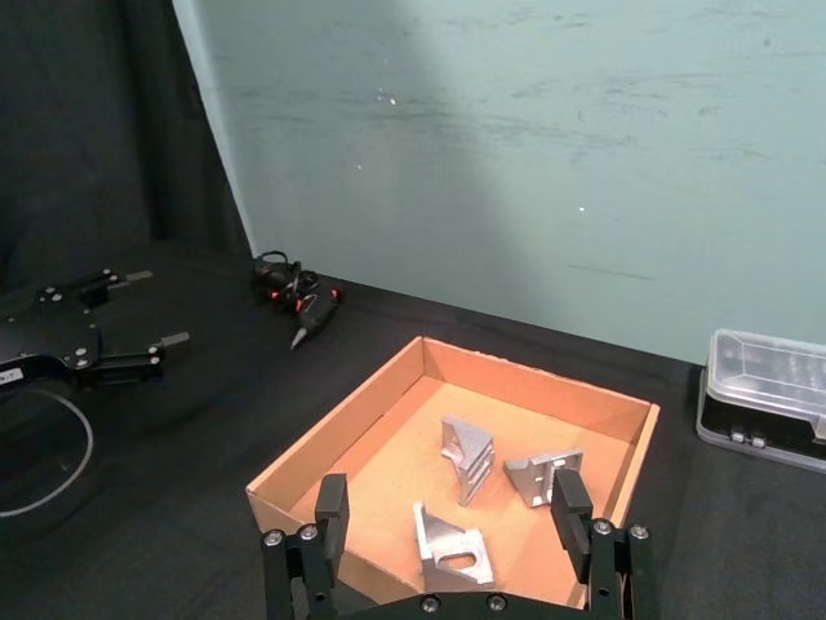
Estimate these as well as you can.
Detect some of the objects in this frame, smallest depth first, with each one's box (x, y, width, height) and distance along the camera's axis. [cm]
1. silver metal bracket: [413, 502, 81, 90], 29.9 cm
2. silver metal bracket: [505, 450, 78, 58], 31.5 cm
3. silver metal bracket: [441, 417, 53, 89], 33.3 cm
4. clear plastic case: [697, 329, 129, 142], 34.7 cm
5. orange cardboard box: [248, 337, 412, 269], 39.8 cm
6. black electric screwdriver: [290, 283, 51, 67], 54.0 cm

